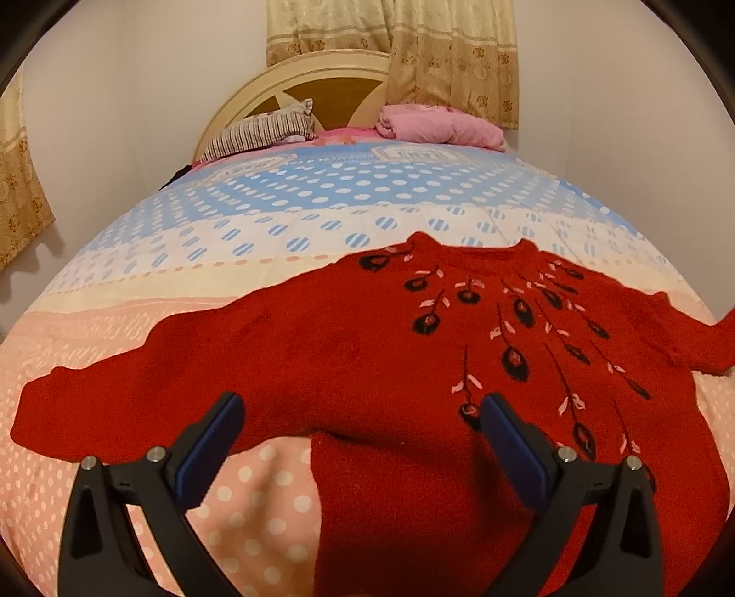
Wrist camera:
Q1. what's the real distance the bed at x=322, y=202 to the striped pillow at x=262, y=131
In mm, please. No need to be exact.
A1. 1083 millimetres

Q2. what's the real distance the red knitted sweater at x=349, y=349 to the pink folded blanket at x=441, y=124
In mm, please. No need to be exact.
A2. 1176 millimetres

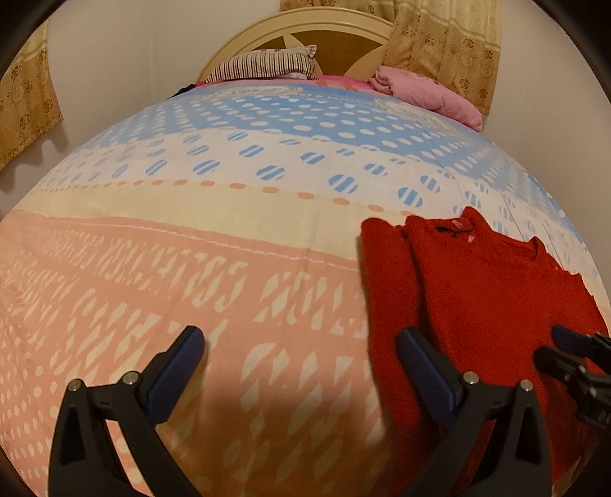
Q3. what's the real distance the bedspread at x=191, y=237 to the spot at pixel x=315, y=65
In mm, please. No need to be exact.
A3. 1515 millimetres

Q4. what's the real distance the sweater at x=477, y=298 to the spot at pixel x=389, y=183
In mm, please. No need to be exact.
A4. 156 millimetres

